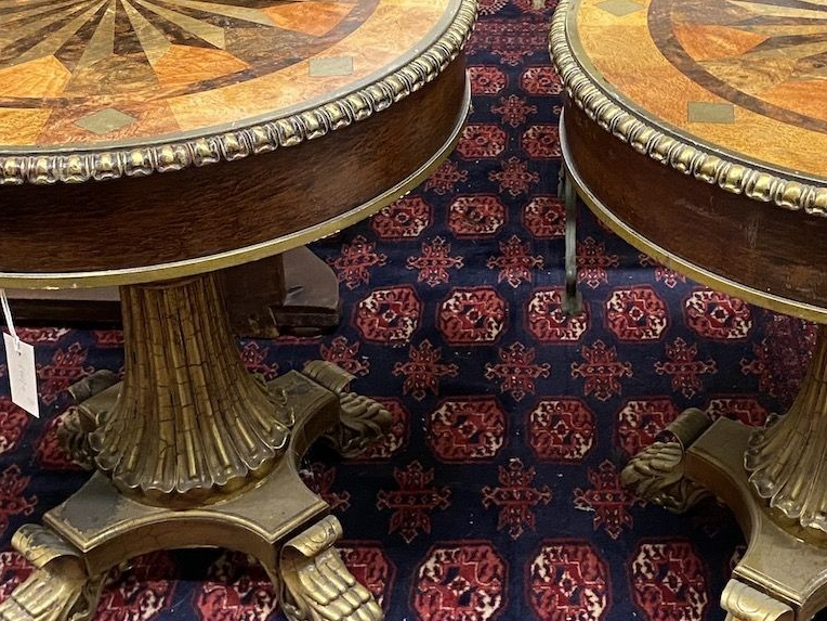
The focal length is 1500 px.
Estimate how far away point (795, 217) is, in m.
1.264
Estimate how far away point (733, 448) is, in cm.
177.8
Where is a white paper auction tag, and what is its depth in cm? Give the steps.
Position in the image: (20, 364)
Opposite edges: (2, 290), (37, 417)
Size in the image = √((37 − 2)² + (417 − 290)²) = 132 px
True size ≈ 13.1 cm
Distance = focal length × true size ÷ size in the image = 1500 × 13.1 ÷ 132 = 148.9 cm
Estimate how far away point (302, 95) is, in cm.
135.0
